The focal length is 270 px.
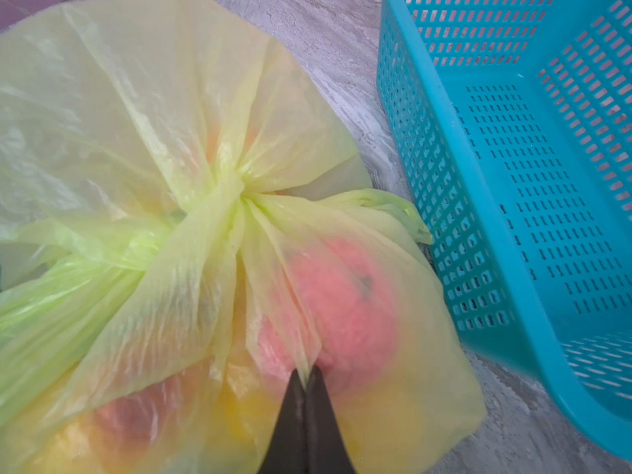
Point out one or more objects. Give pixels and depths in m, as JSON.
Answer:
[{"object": "plastic bag", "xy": [65, 103], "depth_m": 0.095}]

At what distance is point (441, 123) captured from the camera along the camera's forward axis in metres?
0.153

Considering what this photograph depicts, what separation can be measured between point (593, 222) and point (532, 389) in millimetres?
173

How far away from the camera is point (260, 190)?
0.383ft

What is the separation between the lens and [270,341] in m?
0.095

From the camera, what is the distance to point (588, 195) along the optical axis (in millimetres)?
283

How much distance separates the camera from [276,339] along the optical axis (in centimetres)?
9.5

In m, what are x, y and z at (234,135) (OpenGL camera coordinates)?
(-0.034, 0.039, -0.108)

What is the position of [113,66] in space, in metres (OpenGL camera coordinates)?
(-0.079, 0.062, -0.098)

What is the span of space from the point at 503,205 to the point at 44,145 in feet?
1.086

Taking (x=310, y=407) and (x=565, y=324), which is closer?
(x=310, y=407)

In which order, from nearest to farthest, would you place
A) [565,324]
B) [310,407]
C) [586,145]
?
[310,407]
[565,324]
[586,145]

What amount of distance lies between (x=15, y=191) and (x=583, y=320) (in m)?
0.369

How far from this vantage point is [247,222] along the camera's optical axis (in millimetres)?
107

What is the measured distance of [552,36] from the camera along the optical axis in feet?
1.006

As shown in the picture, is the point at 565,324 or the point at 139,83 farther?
the point at 565,324

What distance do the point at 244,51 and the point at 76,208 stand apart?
0.094 meters

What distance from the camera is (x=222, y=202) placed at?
10.1 cm
